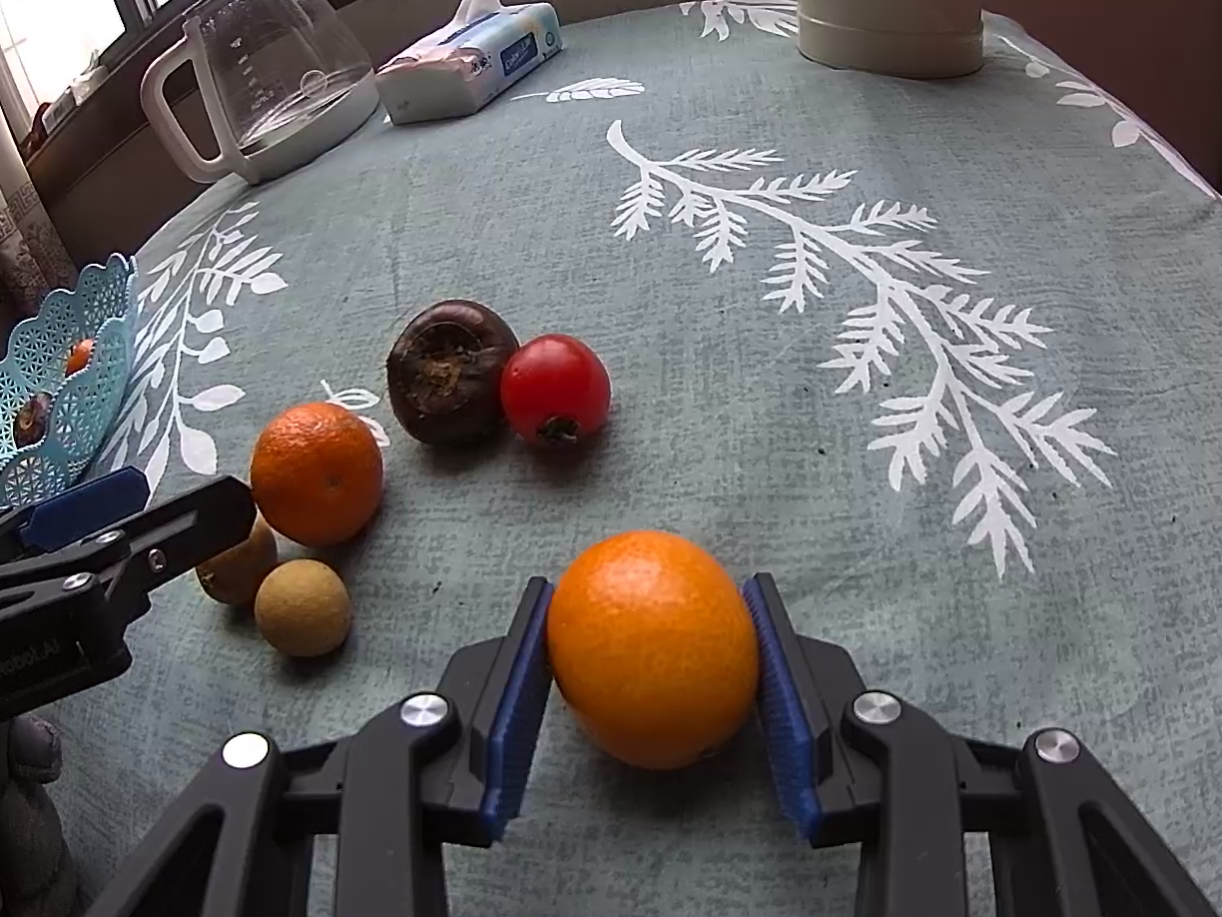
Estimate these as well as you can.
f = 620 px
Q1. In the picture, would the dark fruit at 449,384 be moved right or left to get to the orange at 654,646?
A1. right

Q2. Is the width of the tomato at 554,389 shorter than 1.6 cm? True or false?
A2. false

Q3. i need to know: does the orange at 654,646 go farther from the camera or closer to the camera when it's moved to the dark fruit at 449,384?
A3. farther

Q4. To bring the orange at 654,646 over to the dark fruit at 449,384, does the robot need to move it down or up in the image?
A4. up

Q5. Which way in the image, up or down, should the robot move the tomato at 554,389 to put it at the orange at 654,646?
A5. down

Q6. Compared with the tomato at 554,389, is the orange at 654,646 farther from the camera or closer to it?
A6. closer

